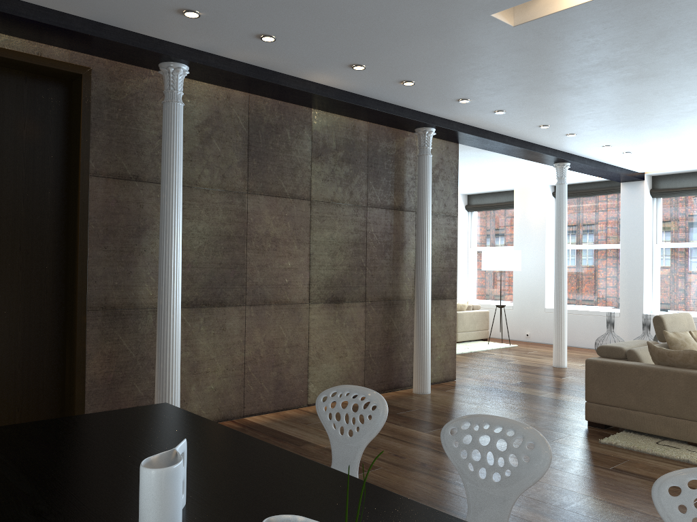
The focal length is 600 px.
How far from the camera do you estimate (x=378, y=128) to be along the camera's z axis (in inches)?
255

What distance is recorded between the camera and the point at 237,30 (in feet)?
13.9

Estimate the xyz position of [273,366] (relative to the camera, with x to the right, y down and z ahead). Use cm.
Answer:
(-70, 98, 558)

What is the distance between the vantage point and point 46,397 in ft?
14.8

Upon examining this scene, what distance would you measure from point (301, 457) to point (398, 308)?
4.82 metres

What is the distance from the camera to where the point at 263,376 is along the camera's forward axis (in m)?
5.50

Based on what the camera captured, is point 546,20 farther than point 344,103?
No

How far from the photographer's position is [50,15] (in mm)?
3904

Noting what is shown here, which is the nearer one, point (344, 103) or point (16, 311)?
point (16, 311)

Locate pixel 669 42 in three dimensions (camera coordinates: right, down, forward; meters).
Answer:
(2.29, -1.56, 4.32)

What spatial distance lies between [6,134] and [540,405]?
5265 millimetres

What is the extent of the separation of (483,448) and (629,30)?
338 cm

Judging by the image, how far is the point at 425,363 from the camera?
21.4 ft

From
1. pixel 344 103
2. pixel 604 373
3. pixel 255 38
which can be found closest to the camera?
pixel 255 38

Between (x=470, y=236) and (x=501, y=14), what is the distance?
928cm

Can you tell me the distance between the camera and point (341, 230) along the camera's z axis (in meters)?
6.14

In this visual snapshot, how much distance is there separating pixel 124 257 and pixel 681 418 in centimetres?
449

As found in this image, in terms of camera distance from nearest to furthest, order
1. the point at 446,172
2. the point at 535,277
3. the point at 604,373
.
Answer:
the point at 604,373 → the point at 446,172 → the point at 535,277

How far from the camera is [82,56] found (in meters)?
4.45

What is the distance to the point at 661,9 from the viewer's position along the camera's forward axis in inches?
149

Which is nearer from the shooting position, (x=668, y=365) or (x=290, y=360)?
(x=668, y=365)

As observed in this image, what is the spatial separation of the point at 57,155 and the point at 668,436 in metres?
5.20

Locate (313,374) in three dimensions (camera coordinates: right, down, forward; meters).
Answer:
(-0.34, 1.11, 5.89)
